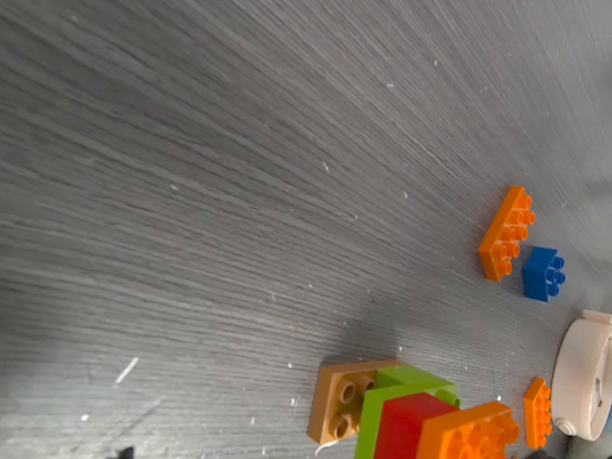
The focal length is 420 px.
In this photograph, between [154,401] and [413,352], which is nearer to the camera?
[154,401]

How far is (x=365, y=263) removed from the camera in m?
0.209

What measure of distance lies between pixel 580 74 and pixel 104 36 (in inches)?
17.12

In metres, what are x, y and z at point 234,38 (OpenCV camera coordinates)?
(-0.025, -0.062, 0.149)

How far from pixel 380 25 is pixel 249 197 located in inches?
4.13

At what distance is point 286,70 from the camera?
16.6 centimetres

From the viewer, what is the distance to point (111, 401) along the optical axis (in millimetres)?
132

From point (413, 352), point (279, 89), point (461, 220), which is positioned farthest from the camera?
point (461, 220)

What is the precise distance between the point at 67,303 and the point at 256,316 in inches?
2.69

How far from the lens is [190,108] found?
141 millimetres

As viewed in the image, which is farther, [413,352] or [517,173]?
[517,173]

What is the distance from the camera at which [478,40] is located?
0.261 m

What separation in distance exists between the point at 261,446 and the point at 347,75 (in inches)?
6.17

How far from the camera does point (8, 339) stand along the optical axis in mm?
113

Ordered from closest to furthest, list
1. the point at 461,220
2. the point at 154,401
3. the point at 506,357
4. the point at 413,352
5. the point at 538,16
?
1. the point at 154,401
2. the point at 413,352
3. the point at 461,220
4. the point at 538,16
5. the point at 506,357

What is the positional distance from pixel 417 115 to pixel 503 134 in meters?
0.109

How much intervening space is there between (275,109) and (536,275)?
11.34 inches

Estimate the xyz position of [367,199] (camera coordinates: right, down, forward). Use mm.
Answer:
(31, -14, 206)

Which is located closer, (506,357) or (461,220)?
(461,220)

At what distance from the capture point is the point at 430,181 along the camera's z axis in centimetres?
24.1

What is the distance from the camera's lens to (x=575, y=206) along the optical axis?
435mm

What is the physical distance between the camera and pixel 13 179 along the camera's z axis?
111 mm

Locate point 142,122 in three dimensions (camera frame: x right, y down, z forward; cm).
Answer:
(-5.0, -3.0, 13.1)
